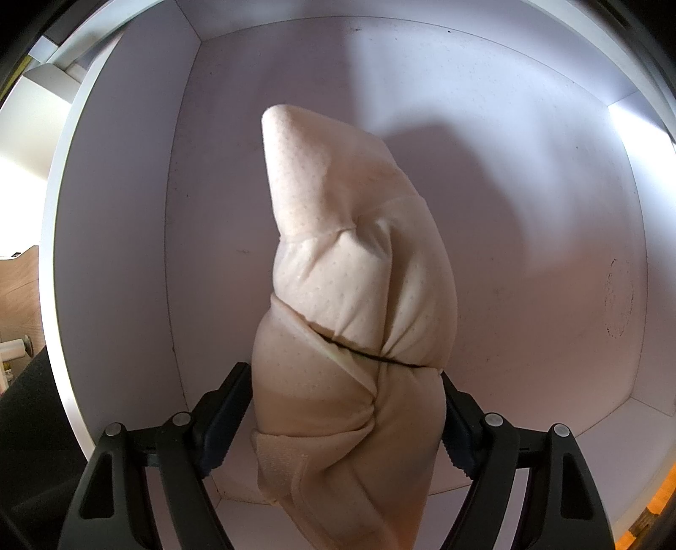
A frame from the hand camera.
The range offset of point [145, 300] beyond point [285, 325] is 3.2 cm.
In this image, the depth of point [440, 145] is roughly 12.0 cm.
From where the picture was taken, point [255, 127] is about 12.1 cm away.
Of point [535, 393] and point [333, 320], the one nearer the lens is point [333, 320].
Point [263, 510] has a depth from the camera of 12.7 cm.
